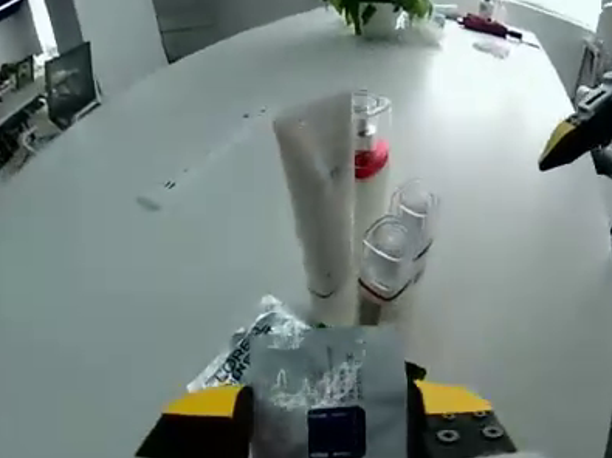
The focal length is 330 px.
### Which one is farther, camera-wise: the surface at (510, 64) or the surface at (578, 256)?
surface at (510, 64)

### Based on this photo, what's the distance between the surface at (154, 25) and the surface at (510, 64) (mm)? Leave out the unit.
2712

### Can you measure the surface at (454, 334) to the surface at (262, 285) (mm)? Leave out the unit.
182

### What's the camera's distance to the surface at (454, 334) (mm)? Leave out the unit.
250

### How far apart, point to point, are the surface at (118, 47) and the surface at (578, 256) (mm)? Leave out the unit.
2957

